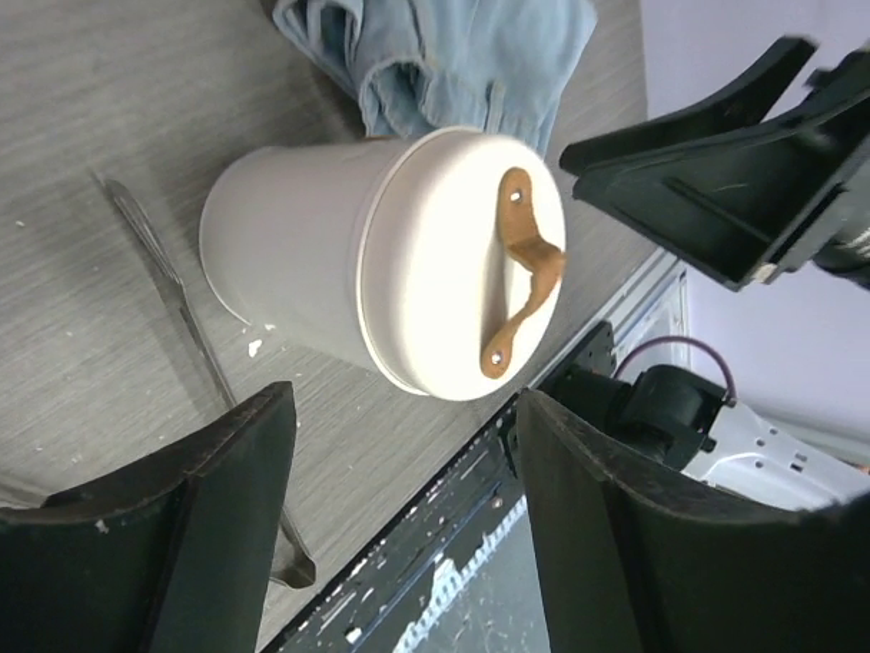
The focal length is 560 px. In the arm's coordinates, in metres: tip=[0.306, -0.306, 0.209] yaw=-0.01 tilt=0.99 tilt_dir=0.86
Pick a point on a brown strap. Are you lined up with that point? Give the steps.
Brown strap: at (518, 229)
Where the gripper would land, going straight down: (143, 311)
Gap right in the image ≈ 0.079 m
Gap up in the image ≈ 0.043 m
Image right, in the arm's axes = (cos(yaw), sin(yaw)) = (cos(-0.01), sin(-0.01)) = (1.000, -0.010)
Image up, in the arm's axes = (-sin(yaw), cos(yaw)) = (0.010, 1.000)
Move = gap right · image right + gap up · image up = 0.079 · (1.000, -0.010) + 0.043 · (0.010, 1.000) = (0.079, 0.042) m
Goal = tip + move = (0.306, -0.306) + (0.079, 0.042) = (0.385, -0.264) m
Distance to move = √(0.079² + 0.042²) = 0.089 m
Lined up (within 0.02 m)? 0.089 ≥ 0.02, so no
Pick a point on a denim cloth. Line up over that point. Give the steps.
Denim cloth: at (429, 57)
Where the gripper would land, going straight down: (143, 311)
Gap right in the image ≈ 0.131 m
Gap up in the image ≈ 0.132 m
Image right, in the arm's axes = (cos(yaw), sin(yaw)) = (cos(-0.01), sin(-0.01)) = (1.000, -0.010)
Image up, in the arm's axes = (-sin(yaw), cos(yaw)) = (0.010, 1.000)
Move = gap right · image right + gap up · image up = 0.131 · (1.000, -0.010) + 0.132 · (0.010, 1.000) = (0.132, 0.131) m
Goal = tip + move = (0.306, -0.306) + (0.132, 0.131) = (0.438, -0.175) m
Distance to move = √(0.132² + 0.131²) = 0.186 m
Lined up to begin with (within 0.02 m)? 0.186 ≥ 0.02, so no
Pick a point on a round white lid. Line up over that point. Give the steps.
Round white lid: at (442, 285)
Where the gripper would land, going straight down: (143, 311)
Gap right in the image ≈ 0.044 m
Gap up in the image ≈ 0.023 m
Image right, in the arm's axes = (cos(yaw), sin(yaw)) = (cos(-0.01), sin(-0.01)) = (1.000, -0.010)
Image up, in the arm's axes = (-sin(yaw), cos(yaw)) = (0.010, 1.000)
Move = gap right · image right + gap up · image up = 0.044 · (1.000, -0.010) + 0.023 · (0.010, 1.000) = (0.044, 0.023) m
Goal = tip + move = (0.306, -0.306) + (0.044, 0.023) = (0.350, -0.283) m
Distance to move = √(0.044² + 0.023²) = 0.050 m
Lined up to begin with (within 0.02 m)? 0.050 ≥ 0.02, so no
